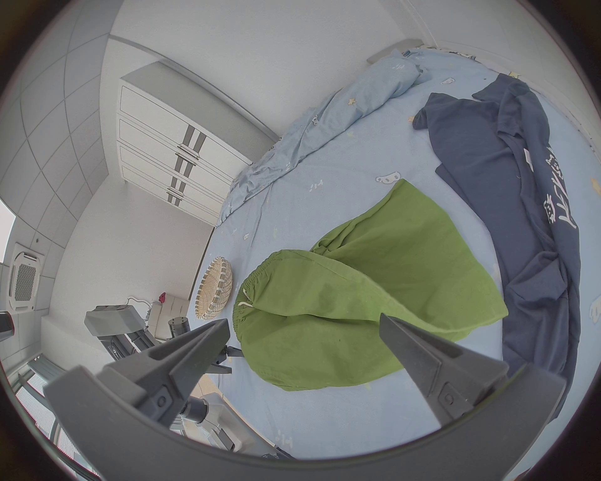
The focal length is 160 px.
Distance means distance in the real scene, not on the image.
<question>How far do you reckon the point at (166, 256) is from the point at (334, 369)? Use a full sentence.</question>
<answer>From the point at (166, 256) to the point at (334, 369) it is 3714 mm.</answer>
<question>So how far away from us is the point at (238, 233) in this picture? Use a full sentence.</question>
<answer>Relative to the camera, the point at (238, 233) sits at a depth of 822 mm.</answer>
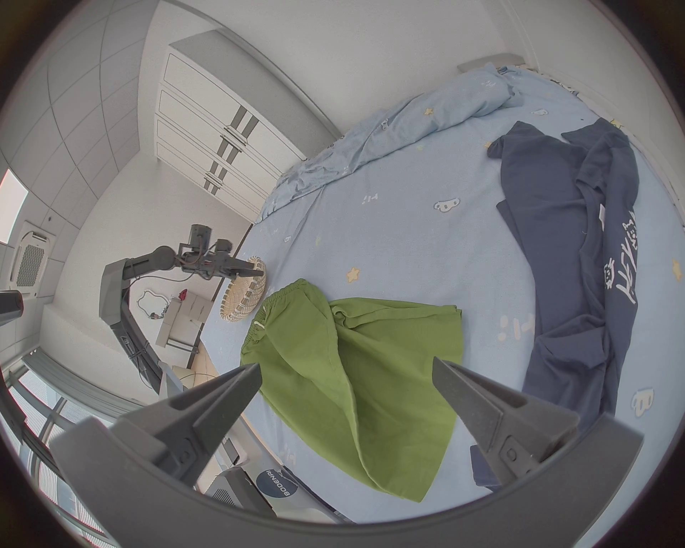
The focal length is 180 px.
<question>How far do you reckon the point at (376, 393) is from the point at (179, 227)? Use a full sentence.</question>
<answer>From the point at (376, 393) to the point at (179, 227) it is 3833 mm.</answer>
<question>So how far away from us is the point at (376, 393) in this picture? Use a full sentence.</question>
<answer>Relative to the camera, the point at (376, 393) sits at a depth of 235 mm.</answer>
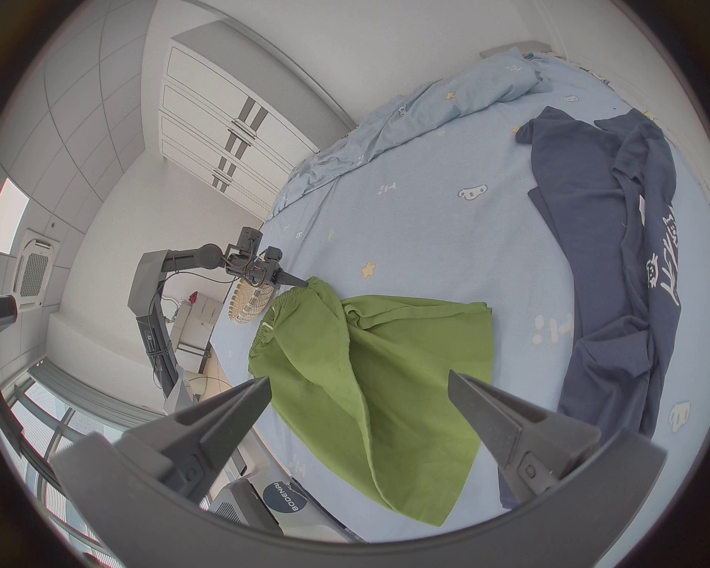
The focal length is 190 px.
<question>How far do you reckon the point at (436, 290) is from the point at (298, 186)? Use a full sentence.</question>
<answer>From the point at (436, 290) to the point at (298, 186) it is 963 mm.</answer>
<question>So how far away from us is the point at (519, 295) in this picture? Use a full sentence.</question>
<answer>Relative to the camera, the point at (519, 295) sits at a depth of 180 mm.</answer>
